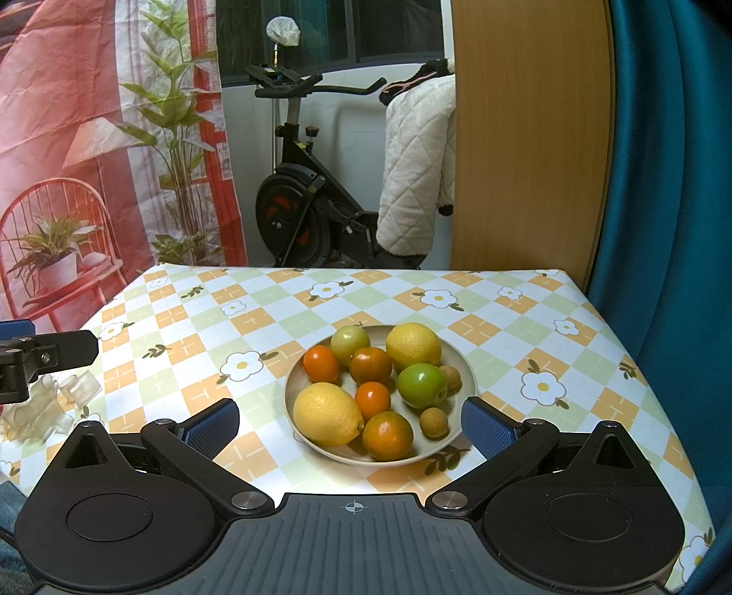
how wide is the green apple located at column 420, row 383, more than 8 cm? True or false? false
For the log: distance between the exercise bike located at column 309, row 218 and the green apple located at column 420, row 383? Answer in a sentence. The vector from the exercise bike located at column 309, row 218 to the green apple located at column 420, row 383 has a length of 117.8 cm.
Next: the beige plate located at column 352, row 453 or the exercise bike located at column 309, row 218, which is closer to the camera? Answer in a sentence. Of the beige plate located at column 352, row 453 and the exercise bike located at column 309, row 218, the camera is closer to the beige plate.
